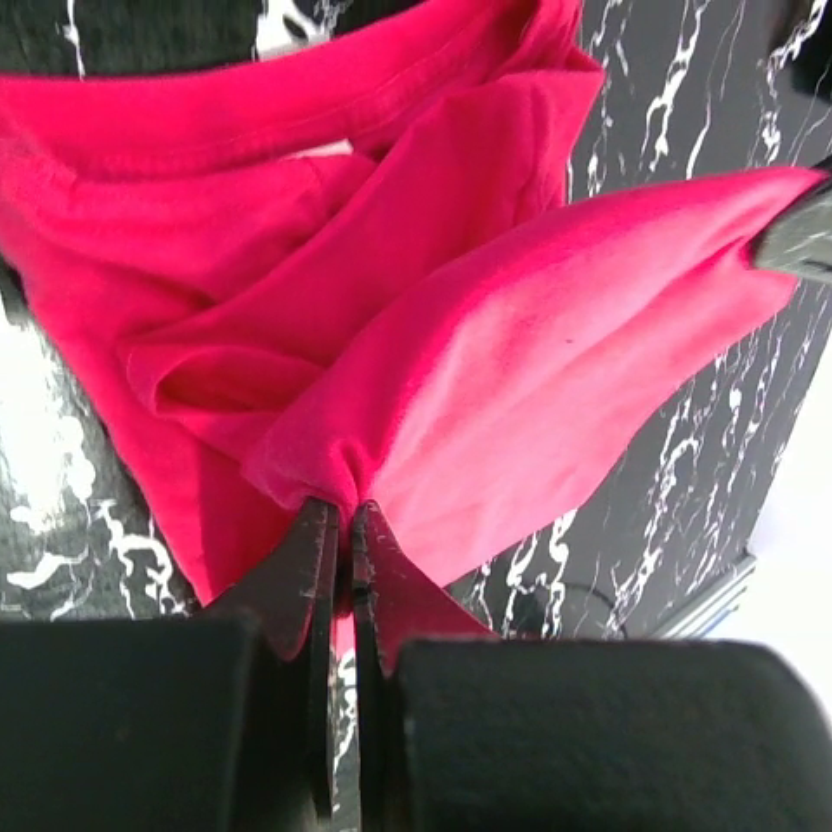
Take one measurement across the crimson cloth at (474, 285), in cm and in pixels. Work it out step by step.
True span ~ 19.0 cm
Edges: (58, 345), (746, 247)
Apparent span = sqrt((746 - 58)**2 + (345 - 247)**2) = 695 px
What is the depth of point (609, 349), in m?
0.184
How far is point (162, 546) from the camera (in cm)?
24.2
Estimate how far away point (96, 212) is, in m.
0.171
